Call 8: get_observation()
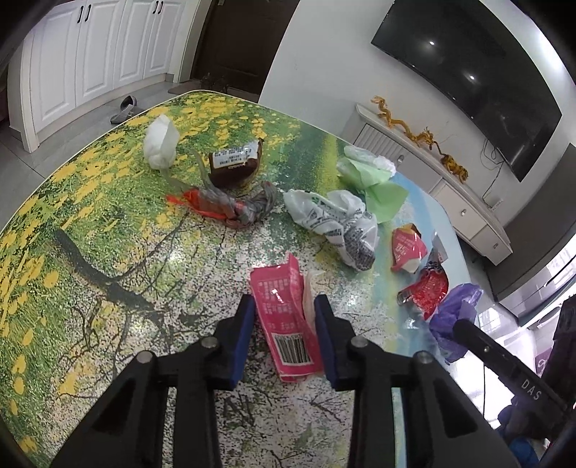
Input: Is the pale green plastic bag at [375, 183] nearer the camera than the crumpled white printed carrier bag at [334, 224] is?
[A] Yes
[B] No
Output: B
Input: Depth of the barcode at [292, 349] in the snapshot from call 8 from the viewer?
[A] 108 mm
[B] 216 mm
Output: A
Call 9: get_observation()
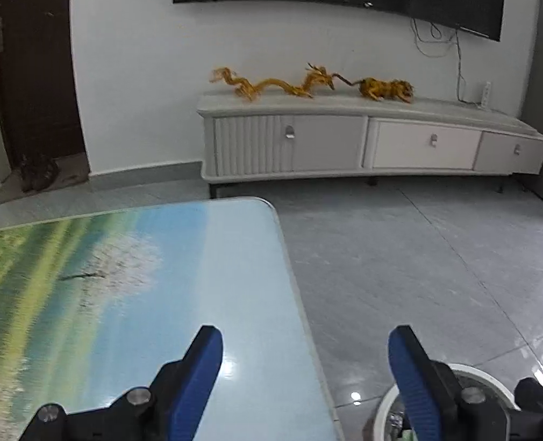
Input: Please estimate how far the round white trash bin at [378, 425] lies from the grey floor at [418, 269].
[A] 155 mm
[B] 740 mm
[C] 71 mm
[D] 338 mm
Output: B
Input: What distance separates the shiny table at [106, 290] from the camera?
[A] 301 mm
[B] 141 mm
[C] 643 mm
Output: A
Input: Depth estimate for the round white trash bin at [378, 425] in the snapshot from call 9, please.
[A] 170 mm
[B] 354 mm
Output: B
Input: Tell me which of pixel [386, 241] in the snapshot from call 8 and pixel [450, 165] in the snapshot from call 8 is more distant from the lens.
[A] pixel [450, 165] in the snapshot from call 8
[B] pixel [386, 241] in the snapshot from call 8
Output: A
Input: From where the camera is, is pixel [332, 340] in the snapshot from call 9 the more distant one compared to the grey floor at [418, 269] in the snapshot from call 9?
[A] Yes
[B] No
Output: B
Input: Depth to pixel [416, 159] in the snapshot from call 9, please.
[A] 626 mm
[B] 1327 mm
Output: B
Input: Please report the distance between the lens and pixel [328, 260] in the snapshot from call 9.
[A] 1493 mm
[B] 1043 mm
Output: B
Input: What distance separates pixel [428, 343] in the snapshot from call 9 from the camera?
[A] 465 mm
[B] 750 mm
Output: B
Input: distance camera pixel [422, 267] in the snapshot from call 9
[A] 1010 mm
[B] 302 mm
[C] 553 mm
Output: A
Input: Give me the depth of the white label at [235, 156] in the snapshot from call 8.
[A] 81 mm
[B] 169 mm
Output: B
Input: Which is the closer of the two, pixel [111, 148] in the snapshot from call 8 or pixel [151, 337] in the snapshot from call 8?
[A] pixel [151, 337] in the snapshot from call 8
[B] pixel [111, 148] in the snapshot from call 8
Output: A
